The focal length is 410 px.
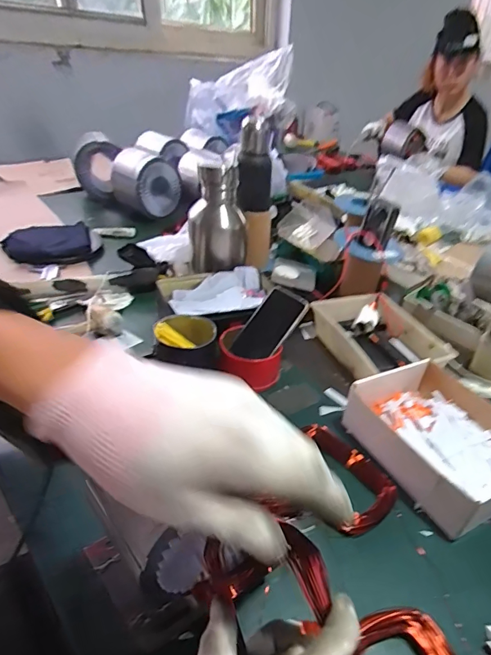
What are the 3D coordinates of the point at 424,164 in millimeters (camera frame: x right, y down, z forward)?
(665, -571, 1579)

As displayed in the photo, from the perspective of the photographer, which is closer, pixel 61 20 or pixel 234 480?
pixel 234 480

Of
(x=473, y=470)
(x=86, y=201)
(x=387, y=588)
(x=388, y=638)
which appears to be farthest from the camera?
(x=86, y=201)

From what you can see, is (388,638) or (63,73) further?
(63,73)

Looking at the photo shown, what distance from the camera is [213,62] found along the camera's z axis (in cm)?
248.2

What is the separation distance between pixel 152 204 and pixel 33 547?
1.05 metres

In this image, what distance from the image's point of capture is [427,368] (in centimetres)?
67.2

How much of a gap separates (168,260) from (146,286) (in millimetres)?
125

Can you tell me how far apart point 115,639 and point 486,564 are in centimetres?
42.5

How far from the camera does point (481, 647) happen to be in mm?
346

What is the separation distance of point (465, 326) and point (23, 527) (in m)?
0.82

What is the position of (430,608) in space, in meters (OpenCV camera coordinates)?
(0.207, 0.314, 0.388)

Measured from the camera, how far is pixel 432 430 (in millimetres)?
565

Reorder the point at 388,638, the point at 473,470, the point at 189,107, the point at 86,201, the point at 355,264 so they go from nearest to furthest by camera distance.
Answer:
the point at 388,638 < the point at 473,470 < the point at 355,264 < the point at 86,201 < the point at 189,107

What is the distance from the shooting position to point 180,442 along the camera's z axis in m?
0.20

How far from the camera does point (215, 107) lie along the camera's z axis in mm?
1728

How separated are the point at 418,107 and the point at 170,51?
4.042 ft

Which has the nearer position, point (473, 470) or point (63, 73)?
point (473, 470)

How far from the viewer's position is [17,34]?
208.1cm

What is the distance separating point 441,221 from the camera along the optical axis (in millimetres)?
1417

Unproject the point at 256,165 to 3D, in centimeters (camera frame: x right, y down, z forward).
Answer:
(3.6, -33.0, 97.9)

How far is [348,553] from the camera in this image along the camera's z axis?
17.22 inches

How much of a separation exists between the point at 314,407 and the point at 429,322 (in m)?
0.38
